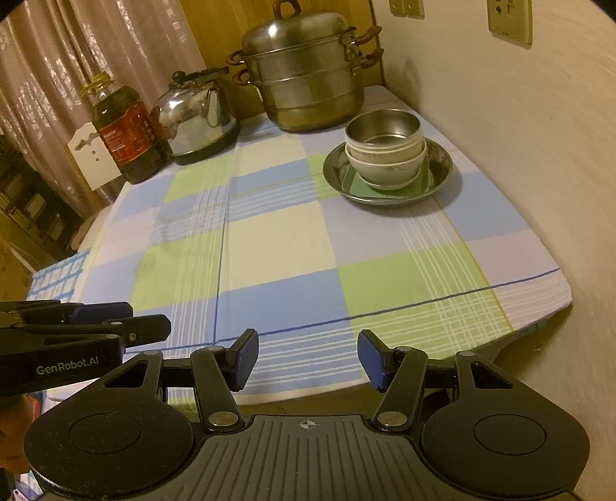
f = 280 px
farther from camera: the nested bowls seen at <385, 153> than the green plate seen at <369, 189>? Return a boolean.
false
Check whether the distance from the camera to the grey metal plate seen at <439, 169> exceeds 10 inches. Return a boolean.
true
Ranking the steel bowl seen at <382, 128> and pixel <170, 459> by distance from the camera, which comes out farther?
the steel bowl seen at <382, 128>
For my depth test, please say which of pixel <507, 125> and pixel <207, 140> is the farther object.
pixel <207, 140>
